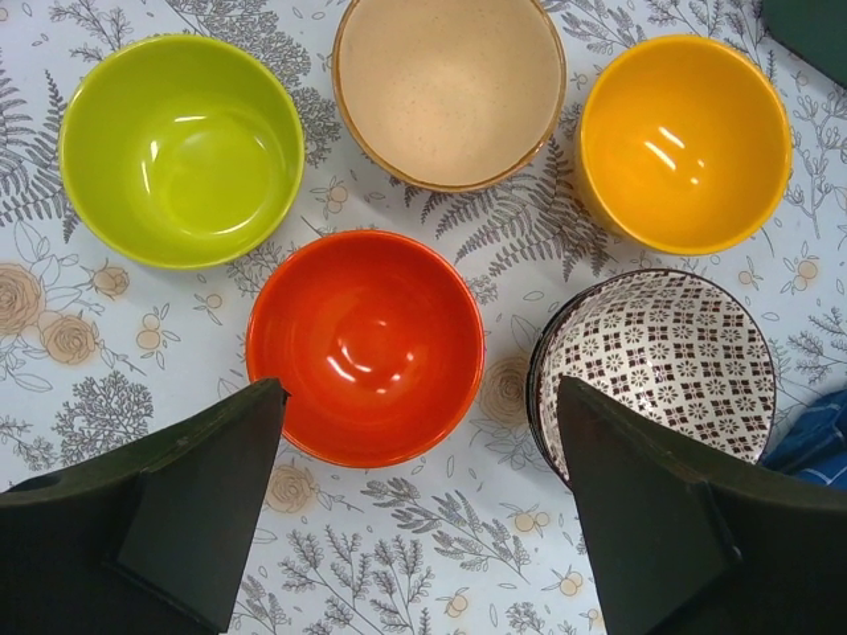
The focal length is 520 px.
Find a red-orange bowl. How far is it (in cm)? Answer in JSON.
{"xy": [365, 323], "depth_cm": 28.2}
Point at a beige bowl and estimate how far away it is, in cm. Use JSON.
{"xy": [447, 86], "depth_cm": 29.6}
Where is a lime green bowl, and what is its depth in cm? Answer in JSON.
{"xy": [183, 152], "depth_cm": 28.4}
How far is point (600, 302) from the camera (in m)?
0.250
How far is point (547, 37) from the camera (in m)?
0.249
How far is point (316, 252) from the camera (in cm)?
24.3
